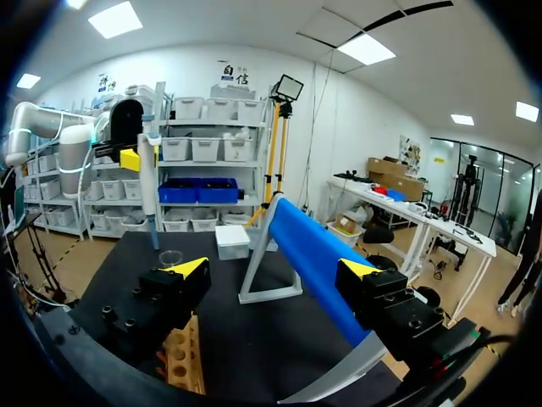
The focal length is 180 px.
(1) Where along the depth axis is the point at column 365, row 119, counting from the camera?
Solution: The point at column 365, row 119 sits about 276.7 cm away.
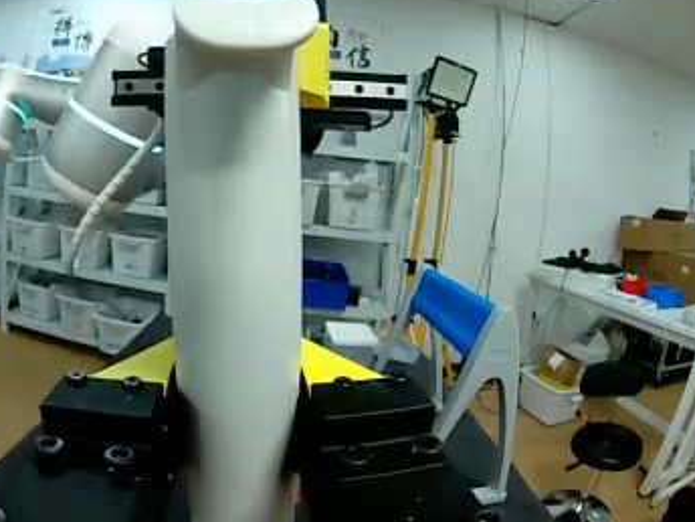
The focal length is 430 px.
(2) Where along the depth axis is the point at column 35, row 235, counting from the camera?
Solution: The point at column 35, row 235 sits about 198.3 cm away.
